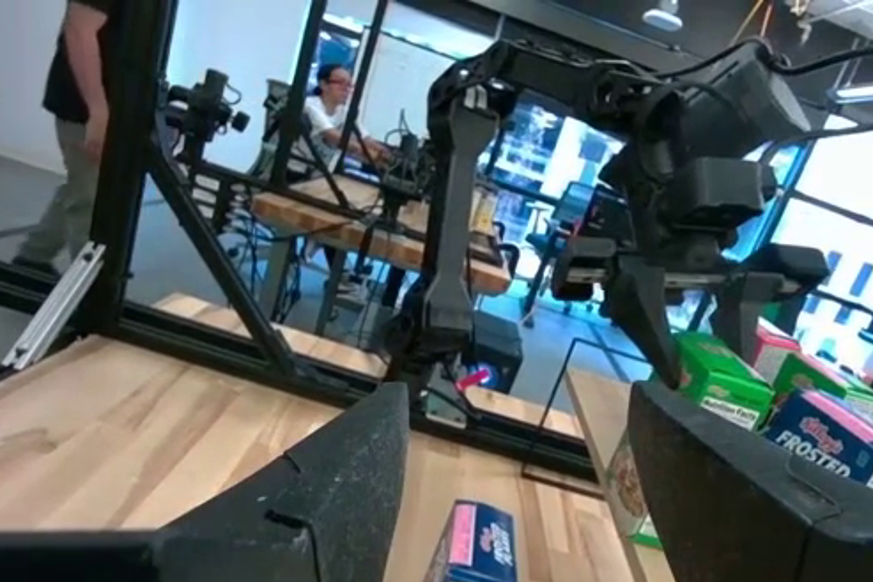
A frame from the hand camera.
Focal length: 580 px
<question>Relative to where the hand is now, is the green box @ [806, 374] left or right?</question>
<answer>right</answer>
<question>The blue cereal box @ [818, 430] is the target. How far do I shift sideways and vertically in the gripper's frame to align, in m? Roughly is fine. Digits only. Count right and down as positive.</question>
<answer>0.18, 0.12</answer>
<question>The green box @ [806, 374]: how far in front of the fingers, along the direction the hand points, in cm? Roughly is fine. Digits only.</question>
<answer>30</answer>
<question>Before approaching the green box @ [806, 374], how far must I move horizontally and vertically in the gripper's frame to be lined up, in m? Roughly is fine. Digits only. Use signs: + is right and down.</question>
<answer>0.24, 0.14</answer>
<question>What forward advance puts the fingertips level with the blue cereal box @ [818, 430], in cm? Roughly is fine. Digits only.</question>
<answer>18</answer>
